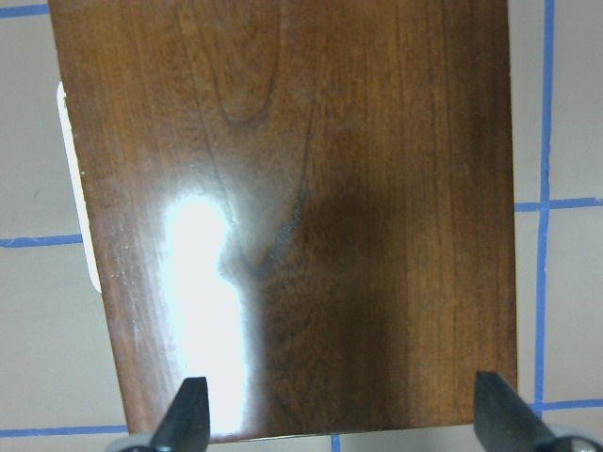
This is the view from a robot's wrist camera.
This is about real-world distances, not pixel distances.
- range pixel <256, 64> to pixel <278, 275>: 5 inches
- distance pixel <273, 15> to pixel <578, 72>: 14 inches
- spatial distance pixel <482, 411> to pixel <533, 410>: 18 inches
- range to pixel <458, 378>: 11 inches
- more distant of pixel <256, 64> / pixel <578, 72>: pixel <578, 72>
